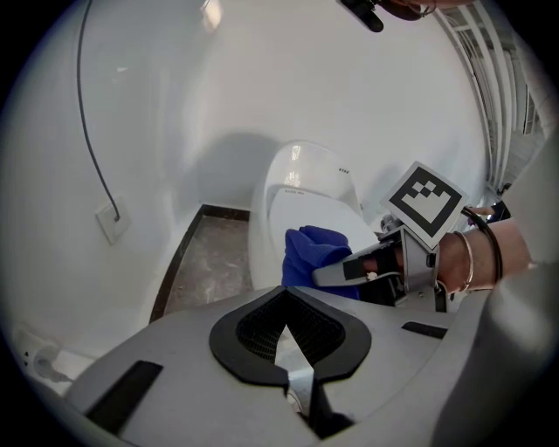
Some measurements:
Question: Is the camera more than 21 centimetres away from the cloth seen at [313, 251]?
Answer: No.

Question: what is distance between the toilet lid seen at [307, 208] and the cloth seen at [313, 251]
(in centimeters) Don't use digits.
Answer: Twenty-five centimetres.

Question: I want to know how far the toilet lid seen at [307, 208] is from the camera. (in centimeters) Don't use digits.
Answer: Thirty-nine centimetres.

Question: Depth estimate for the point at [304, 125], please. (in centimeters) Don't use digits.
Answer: Sixty-two centimetres.

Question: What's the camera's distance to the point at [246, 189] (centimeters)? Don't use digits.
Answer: Eighty-two centimetres.

